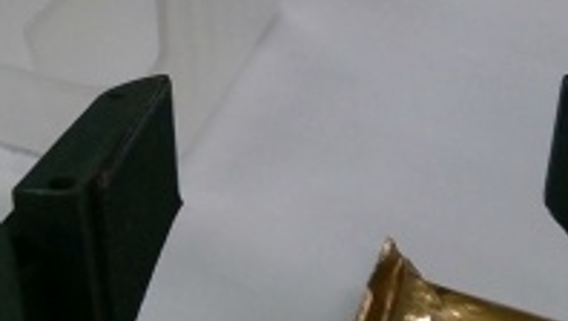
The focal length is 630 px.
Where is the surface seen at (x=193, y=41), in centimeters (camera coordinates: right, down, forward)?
(-2.9, -3.9, 20.0)

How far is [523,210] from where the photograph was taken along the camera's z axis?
0.21 meters

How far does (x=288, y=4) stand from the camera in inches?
11.66

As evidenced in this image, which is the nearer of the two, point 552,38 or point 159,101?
point 159,101

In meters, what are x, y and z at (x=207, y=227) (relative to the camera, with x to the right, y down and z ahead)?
(-0.025, 0.022, 0.214)

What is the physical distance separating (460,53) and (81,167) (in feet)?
0.73

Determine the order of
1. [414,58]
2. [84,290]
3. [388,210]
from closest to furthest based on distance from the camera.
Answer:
[84,290] < [388,210] < [414,58]

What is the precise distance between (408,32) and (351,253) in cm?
11.9

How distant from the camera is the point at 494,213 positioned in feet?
0.69

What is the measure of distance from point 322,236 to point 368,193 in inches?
0.94

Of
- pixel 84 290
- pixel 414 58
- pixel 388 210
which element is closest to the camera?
pixel 84 290

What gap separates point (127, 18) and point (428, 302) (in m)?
0.17

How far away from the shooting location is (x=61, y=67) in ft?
0.83

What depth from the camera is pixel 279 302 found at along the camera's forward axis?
0.638 feet

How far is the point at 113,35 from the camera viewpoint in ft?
0.87

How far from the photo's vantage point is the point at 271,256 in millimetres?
205

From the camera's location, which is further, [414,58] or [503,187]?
[414,58]

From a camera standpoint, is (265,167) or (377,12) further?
(377,12)

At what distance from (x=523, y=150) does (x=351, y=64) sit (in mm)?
79

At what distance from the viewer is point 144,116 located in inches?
3.42

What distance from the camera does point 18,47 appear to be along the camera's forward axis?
0.26 m

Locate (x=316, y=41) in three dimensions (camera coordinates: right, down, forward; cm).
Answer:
(1.5, -5.4, 27.5)

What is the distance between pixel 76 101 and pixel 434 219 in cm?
12.2
